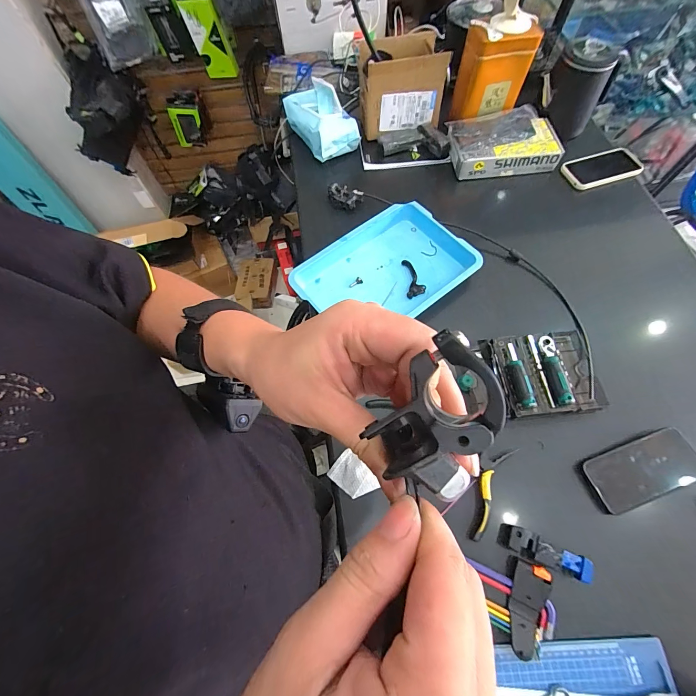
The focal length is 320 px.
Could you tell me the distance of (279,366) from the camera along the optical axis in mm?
172

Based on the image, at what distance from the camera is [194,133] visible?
1219 mm

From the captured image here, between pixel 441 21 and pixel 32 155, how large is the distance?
4.794ft

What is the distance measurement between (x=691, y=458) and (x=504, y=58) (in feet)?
2.67

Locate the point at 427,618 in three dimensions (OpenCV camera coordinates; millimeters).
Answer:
(24, 83, 98)

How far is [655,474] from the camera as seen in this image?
0.46m

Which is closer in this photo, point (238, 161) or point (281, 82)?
point (281, 82)

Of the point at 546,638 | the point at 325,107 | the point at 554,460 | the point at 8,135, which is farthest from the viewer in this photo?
the point at 8,135

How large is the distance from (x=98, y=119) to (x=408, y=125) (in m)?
0.94

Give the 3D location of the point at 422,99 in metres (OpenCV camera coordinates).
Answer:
(0.176, -0.587, 0.754)

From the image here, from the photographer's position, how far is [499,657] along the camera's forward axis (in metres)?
0.41

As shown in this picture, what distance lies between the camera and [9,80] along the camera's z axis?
1.01 m

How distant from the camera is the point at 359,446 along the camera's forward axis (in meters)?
0.16

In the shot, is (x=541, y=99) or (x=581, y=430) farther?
(x=541, y=99)

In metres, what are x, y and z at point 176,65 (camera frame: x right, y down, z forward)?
(-0.607, -0.998, 1.131)

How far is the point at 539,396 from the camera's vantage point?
20.17 inches

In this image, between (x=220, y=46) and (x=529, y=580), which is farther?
(x=220, y=46)

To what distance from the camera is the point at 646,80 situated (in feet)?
4.59

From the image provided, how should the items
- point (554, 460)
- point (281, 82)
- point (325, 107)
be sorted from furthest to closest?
point (281, 82), point (325, 107), point (554, 460)

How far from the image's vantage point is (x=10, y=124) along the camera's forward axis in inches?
42.81

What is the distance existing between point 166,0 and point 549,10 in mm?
1417

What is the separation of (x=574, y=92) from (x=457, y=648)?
42.56 inches

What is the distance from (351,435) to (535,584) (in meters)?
0.46
